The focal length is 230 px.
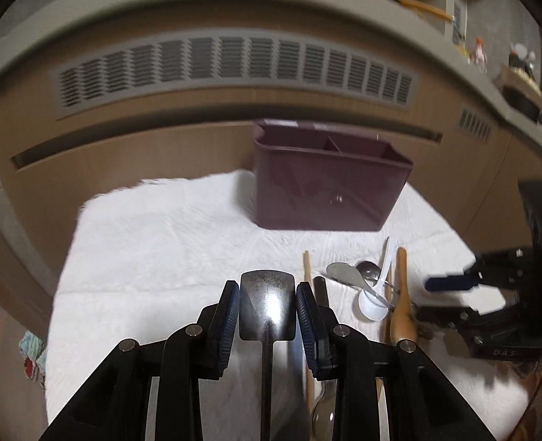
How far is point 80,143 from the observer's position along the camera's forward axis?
228mm

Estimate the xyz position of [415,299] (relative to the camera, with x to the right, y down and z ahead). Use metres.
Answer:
(0.161, 0.086, 0.202)

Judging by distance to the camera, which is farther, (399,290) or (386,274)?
(386,274)

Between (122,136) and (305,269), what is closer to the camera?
(305,269)

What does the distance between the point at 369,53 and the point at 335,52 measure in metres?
0.063

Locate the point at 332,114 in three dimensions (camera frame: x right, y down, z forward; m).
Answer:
(0.095, -0.165, 0.313)

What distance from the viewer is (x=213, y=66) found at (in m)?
0.225

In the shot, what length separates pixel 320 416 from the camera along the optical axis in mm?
117

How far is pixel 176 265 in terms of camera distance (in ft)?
0.692

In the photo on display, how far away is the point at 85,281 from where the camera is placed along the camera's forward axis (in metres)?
0.174

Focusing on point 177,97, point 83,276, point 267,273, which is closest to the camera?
point 267,273

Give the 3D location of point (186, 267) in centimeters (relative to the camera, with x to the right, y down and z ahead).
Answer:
(-8.4, 4.7, 21.1)

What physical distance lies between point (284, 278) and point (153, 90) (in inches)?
10.55

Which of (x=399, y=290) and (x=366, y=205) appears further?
(x=366, y=205)

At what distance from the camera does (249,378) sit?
5.49 inches

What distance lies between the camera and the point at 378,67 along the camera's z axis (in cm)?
26.7

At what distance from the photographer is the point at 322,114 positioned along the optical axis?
31.0cm

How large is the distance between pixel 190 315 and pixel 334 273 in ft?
0.477

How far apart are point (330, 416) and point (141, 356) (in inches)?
5.71

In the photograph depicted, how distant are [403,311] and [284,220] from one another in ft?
0.535

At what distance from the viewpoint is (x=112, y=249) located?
0.212 m

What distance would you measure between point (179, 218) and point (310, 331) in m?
0.228

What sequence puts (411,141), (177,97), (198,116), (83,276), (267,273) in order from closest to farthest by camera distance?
(267,273) < (83,276) < (177,97) < (198,116) < (411,141)
